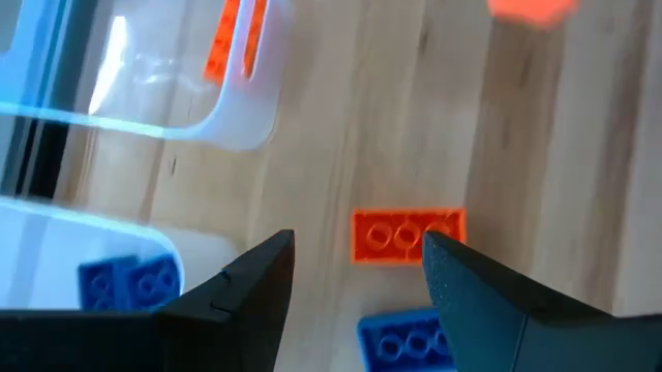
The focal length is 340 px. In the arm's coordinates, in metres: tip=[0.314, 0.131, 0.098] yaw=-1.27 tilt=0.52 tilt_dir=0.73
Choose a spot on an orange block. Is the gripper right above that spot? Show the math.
Orange block: at (387, 233)
Going straight down, the gripper lands at: (387, 239)
Gap right in the image ≈ 0.000 m
Gap up in the image ≈ 0.004 m
Image right, in the arm's axes = (cos(yaw), sin(yaw)) = (cos(-1.27), sin(-1.27)) = (0.296, -0.955)
Image up, in the arm's axes = (-sin(yaw), cos(yaw)) = (0.955, 0.296)
Move = gap right * image right + gap up * image up = 0.000 * (0.296, -0.955) + 0.004 * (0.955, 0.296) = (0.004, 0.001) m
Goal = tip + move = (0.314, 0.131) + (0.004, 0.001) = (0.318, 0.132) m
Length of the move = sqrt(0.004^2 + 0.001^2) = 0.004 m
Lined up (within 0.02 m)? 0.004 < 0.02, so yes
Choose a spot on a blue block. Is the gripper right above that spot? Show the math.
Blue block: at (101, 287)
Going straight down, the gripper lands at: (387, 239)
Gap right in the image ≈ -0.194 m
Gap up in the image ≈ -0.034 m
Image right, in the arm's axes = (cos(yaw), sin(yaw)) = (cos(-1.27), sin(-1.27)) = (0.296, -0.955)
Image up, in the arm's axes = (-sin(yaw), cos(yaw)) = (0.955, 0.296)
Move = gap right * image right + gap up * image up = -0.194 * (0.296, -0.955) + (-0.034) * (0.955, 0.296) = (-0.090, 0.175) m
Goal = tip + move = (0.314, 0.131) + (-0.090, 0.175) = (0.224, 0.306) m
Length of the move = sqrt((-0.090)^2 + 0.175^2) = 0.197 m
Lined up (within 0.02 m)? 0.197 >= 0.02, so no
